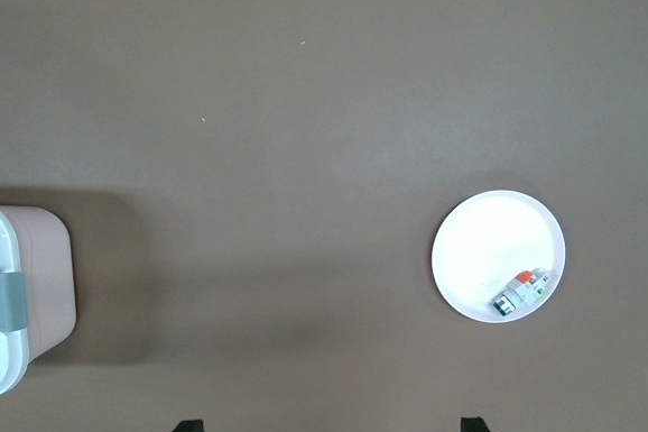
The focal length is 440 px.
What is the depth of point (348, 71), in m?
0.574
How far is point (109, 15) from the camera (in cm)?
56.2
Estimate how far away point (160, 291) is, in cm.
62.3
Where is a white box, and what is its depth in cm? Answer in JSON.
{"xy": [22, 290], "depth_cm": 47.4}
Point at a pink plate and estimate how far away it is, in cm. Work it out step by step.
Location: (482, 246)
Edges: (431, 256), (565, 256)
Size in the image = 565 - 431 = 134 px
True size ≈ 18.9 cm
Depth = focal length · true size / size in the image = 440 · 18.9 / 134 = 62.1 cm
